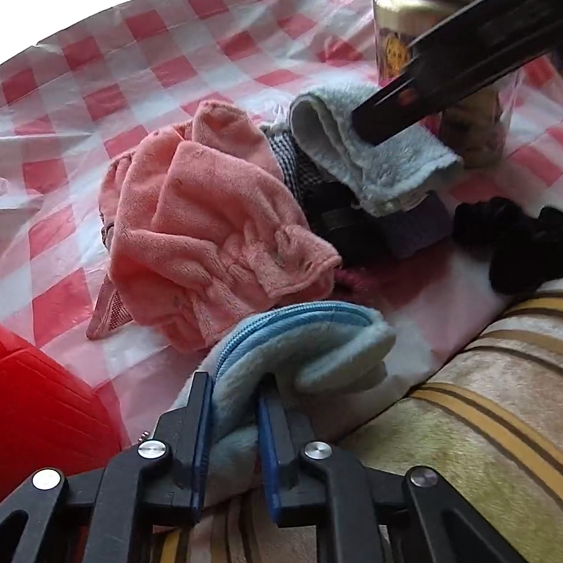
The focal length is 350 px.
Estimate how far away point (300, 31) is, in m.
0.440
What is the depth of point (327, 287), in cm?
15.0
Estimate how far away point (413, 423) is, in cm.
13.1
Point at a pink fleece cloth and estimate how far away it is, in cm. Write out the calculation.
Location: (213, 242)
Endpoints: (117, 290), (284, 185)
Span in pixels = √((284 − 117)² + (290 − 185)²) = 197 px
True span ≈ 9.8 cm
Distance = focal length × true span ÷ span in pixels = 350 × 9.8 ÷ 197 = 17.4 cm
